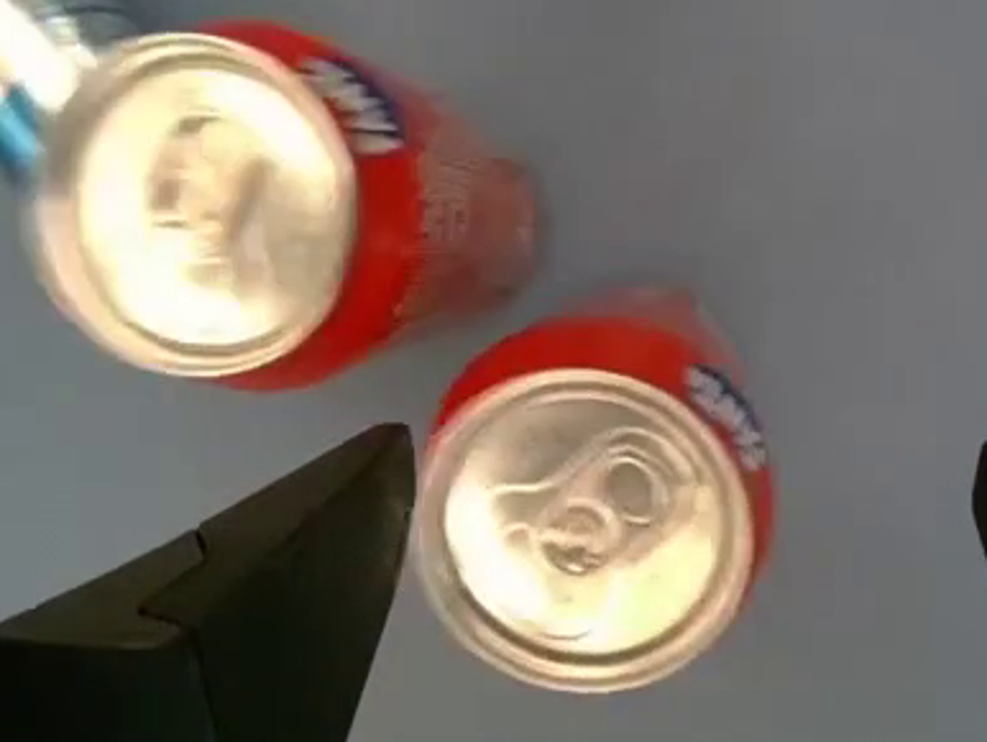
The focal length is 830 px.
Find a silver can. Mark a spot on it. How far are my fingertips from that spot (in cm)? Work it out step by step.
Where the fingertips would meet: pixel (699, 477), depth ≈ 10.9 cm
Silver can: pixel (195, 195), depth ≈ 11.5 cm
Forward = object depth - fingertip depth = 11.5 - 10.9 = 0.6 cm
Right of the fingertips ≈ -6.9 cm
Down from the fingertips ≈ -3.8 cm
Straight-line distance = √(forward² + right² + down²) = √(0.6² + (-6.9)² + (-3.8)²) = 7.9 cm
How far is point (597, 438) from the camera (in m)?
0.119
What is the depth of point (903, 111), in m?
0.219
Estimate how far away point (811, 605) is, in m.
0.233
